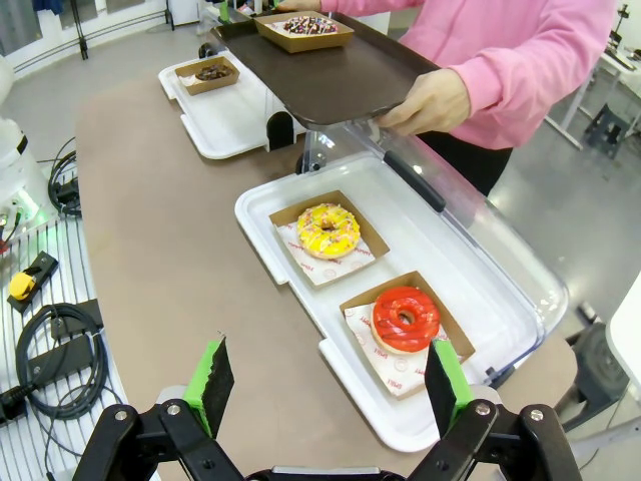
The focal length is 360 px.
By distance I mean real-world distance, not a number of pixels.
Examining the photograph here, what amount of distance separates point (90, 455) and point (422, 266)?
52.1cm

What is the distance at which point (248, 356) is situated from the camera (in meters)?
0.45

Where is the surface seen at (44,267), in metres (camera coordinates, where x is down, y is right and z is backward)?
(0.041, -0.609, -0.634)

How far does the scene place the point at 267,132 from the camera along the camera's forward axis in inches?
25.74

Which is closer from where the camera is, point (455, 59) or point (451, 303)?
point (451, 303)

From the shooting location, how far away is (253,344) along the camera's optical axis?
0.46 m

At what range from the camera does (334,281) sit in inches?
19.69

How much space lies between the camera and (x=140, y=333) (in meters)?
0.45

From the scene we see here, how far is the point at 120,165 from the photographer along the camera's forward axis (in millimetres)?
640

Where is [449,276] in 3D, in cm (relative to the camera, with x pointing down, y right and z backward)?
(4.2, 19.7, -53.5)

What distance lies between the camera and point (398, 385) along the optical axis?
1.401 ft

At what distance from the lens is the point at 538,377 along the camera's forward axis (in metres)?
0.44

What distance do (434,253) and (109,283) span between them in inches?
20.10

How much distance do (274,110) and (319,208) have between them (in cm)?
33.2

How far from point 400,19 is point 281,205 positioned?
3553 mm

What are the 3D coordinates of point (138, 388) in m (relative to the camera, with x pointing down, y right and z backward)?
(0.181, -0.237, -0.406)

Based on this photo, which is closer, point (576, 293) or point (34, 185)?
point (34, 185)

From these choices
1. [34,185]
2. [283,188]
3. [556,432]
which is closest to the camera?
[556,432]

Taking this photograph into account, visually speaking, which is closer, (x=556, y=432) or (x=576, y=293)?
(x=556, y=432)

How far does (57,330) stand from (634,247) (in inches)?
119.40

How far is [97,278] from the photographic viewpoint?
0.49 meters

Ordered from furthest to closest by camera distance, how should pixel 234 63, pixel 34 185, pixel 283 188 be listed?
pixel 234 63, pixel 34 185, pixel 283 188

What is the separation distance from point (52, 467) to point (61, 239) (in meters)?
0.51
